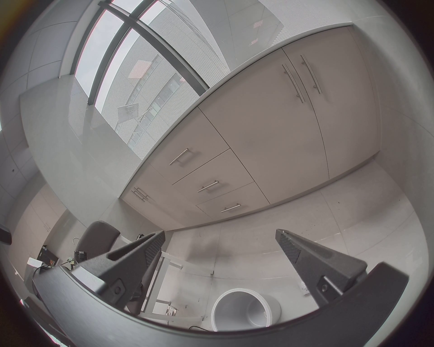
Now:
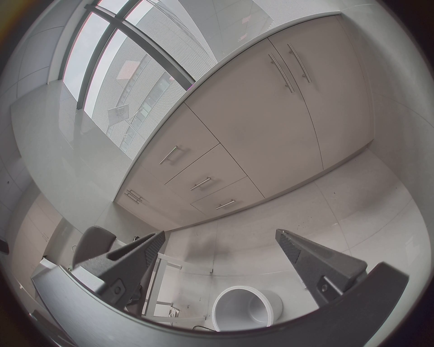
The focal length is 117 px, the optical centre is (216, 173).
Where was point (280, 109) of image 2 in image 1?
[290, 118]
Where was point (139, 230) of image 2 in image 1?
[143, 228]
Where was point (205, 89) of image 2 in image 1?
[218, 95]
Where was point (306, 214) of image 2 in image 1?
[309, 222]
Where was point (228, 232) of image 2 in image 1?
[231, 236]
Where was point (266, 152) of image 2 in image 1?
[274, 159]
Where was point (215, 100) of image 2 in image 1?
[228, 106]
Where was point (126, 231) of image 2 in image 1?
[130, 228]
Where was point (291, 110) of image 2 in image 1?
[301, 120]
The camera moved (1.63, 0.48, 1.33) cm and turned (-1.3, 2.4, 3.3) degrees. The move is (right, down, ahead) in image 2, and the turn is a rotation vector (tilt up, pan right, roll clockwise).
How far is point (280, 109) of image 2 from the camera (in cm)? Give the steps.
In image 1: (290, 118)
Lens distortion: too large to triangulate
Estimated depth ~ 36.4 cm
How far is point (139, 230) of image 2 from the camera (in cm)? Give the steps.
In image 1: (143, 228)
Lens distortion: too large to triangulate
Estimated depth ~ 103.9 cm
